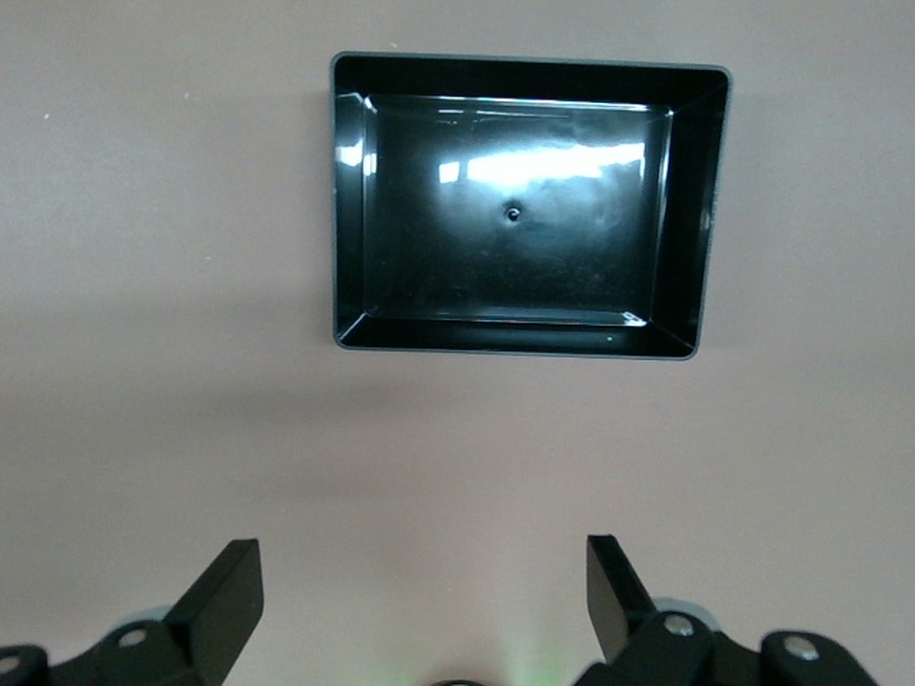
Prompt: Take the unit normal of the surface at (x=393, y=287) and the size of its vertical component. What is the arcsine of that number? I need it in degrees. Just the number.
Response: 90

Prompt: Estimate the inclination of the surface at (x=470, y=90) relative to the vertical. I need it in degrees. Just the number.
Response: 11

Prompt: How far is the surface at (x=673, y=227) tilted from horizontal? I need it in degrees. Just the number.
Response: 83

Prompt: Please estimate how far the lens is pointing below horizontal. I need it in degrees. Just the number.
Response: 77

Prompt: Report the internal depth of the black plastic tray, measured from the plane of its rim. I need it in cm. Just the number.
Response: 8

